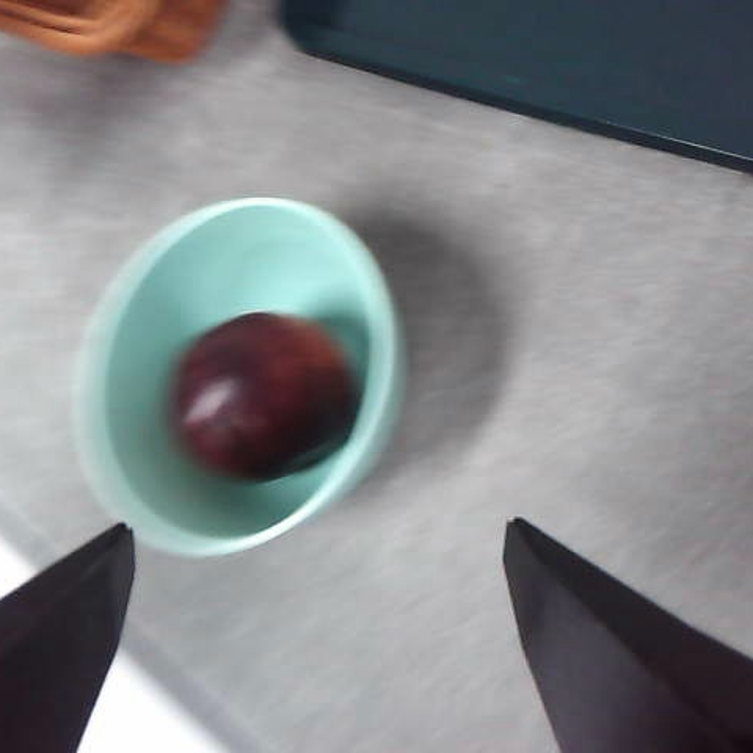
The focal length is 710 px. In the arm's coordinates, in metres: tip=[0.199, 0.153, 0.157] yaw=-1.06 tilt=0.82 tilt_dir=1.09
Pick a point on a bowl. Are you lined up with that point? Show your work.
Bowl: at (237, 258)
Going straight down, the gripper lands at: (520, 564)
Gap right in the picture ≈ -0.093 m
Gap up in the picture ≈ 0.116 m
Picture right, in the arm's axes = (cos(yaw), sin(yaw)) = (cos(-1.06), sin(-1.06)) = (0.489, -0.872)
Picture up, in the arm's axes = (-sin(yaw), cos(yaw)) = (0.872, 0.489)
Move = gap right × picture right + gap up × picture up = -0.093 × (0.489, -0.872) + 0.116 × (0.872, 0.489) = (0.056, 0.138) m
Goal = tip + move = (0.199, 0.153) + (0.056, 0.138) = (0.255, 0.291) m
Distance to move = √(0.056² + 0.138²) = 0.149 m
Lined up (within 0.02 m)? 0.149 ≥ 0.02, so no
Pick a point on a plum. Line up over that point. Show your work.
Plum: at (265, 399)
Going straight down, the gripper lands at: (520, 564)
Gap right in the picture ≈ -0.065 m
Gap up in the picture ≈ 0.050 m
Picture right, in the arm's axes = (cos(yaw), sin(yaw)) = (cos(-1.06), sin(-1.06)) = (0.489, -0.872)
Picture up, in the arm's axes = (-sin(yaw), cos(yaw)) = (0.872, 0.489)
Move = gap right × picture right + gap up × picture up = -0.065 × (0.489, -0.872) + 0.050 × (0.872, 0.489) = (0.012, 0.081) m
Goal = tip + move = (0.199, 0.153) + (0.012, 0.081) = (0.211, 0.234) m
Distance to move = √(0.012² + 0.081²) = 0.082 m
Lined up before the move (within 0.02 m)? 0.082 ≥ 0.02, so no
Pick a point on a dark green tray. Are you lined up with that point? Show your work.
Dark green tray: at (702, 79)
Going straight down, the gripper lands at: (520, 564)
Gap right in the picture ≈ 0.074 m
Gap up in the picture ≈ 0.156 m
Picture right, in the arm's axes = (cos(yaw), sin(yaw)) = (cos(-1.06), sin(-1.06)) = (0.489, -0.872)
Picture up, in the arm's axes = (-sin(yaw), cos(yaw)) = (0.872, 0.489)
Move = gap right × picture right + gap up × picture up = 0.074 × (0.489, -0.872) + 0.156 × (0.872, 0.489) = (0.172, 0.012) m
Goal = tip + move = (0.199, 0.153) + (0.172, 0.012) = (0.371, 0.165) m
Distance to move = √(0.172² + 0.012²) = 0.172 m
Lined up (within 0.02 m)? 0.172 ≥ 0.02, so no
